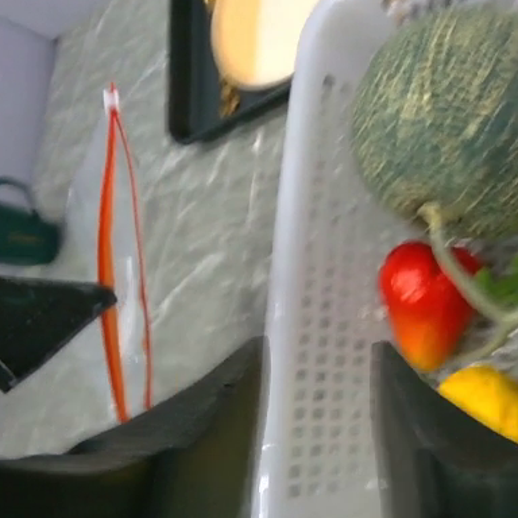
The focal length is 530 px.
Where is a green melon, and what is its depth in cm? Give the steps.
Location: (468, 101)
Edge pixels: (467, 8), (467, 235)
Span in pixels = 235 − 8 = 227 px
Actual span ≈ 10.5 cm
Depth = focal length × actual span ÷ span in pixels = 530 × 10.5 ÷ 227 = 24.5 cm
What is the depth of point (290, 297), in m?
0.30
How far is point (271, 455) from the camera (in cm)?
28.3
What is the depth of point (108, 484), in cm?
4.8
